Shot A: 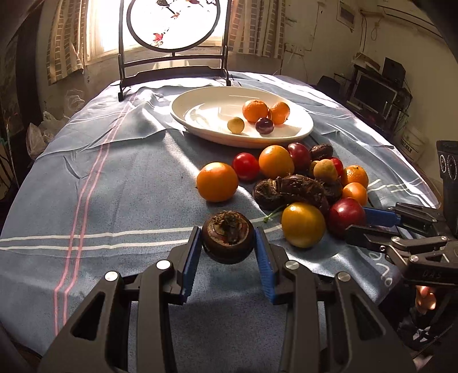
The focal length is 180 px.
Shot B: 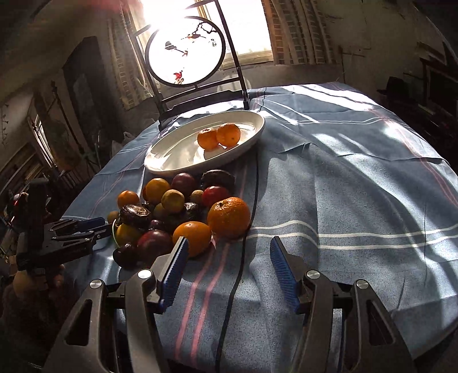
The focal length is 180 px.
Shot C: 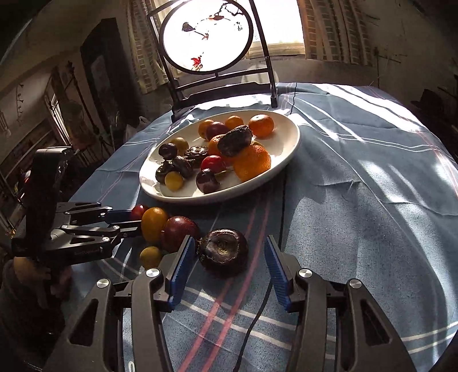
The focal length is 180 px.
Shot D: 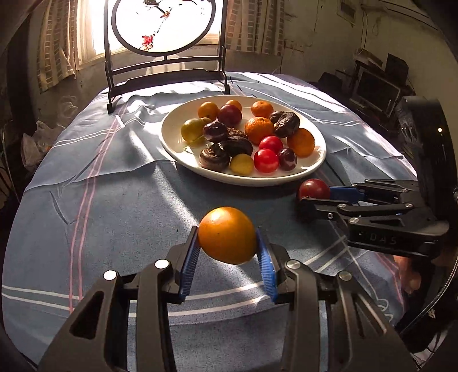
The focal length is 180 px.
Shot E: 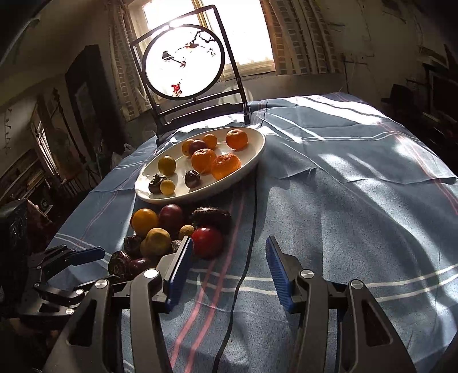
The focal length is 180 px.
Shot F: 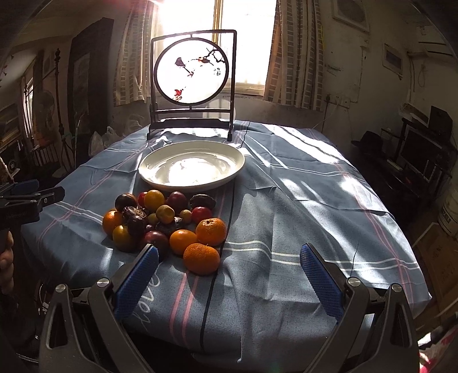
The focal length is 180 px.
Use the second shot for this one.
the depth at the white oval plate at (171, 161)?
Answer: 34.8 centimeters
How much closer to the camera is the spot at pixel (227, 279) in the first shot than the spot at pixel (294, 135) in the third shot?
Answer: 11.4 centimeters
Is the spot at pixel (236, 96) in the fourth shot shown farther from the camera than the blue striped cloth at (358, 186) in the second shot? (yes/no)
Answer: Yes
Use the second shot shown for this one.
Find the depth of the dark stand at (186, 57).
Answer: 48.4 centimeters
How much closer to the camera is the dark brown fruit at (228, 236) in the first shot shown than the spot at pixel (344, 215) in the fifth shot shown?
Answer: 5.2 centimeters
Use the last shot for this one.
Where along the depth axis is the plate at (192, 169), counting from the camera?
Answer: 42.0 centimeters
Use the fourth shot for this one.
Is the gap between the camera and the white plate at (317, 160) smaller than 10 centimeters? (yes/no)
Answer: No
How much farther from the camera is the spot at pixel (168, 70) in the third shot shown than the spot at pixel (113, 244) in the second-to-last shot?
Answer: 25.0 centimeters
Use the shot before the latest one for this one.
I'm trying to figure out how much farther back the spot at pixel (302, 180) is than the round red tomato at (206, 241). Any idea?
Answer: 5.6 centimeters
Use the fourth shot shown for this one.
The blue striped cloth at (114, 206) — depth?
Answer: 17.5 centimeters
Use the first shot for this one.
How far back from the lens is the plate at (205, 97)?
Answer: 34.5 centimeters
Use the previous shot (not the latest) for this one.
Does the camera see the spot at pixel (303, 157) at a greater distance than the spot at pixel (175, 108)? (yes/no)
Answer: No
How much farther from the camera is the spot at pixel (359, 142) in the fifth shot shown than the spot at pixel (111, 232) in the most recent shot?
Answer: 4.4 centimeters
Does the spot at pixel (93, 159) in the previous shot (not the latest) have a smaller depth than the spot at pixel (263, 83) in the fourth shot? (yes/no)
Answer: No
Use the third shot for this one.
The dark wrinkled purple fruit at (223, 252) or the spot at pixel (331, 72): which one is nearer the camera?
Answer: The dark wrinkled purple fruit at (223, 252)
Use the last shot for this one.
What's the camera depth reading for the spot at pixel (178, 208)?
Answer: 28.5 centimeters
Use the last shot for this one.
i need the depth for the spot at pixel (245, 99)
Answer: 120.8 centimeters
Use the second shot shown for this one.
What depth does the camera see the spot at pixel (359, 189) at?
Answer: 16.5 centimeters
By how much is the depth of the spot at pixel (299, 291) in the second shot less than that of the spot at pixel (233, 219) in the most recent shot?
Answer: 22.4 centimeters
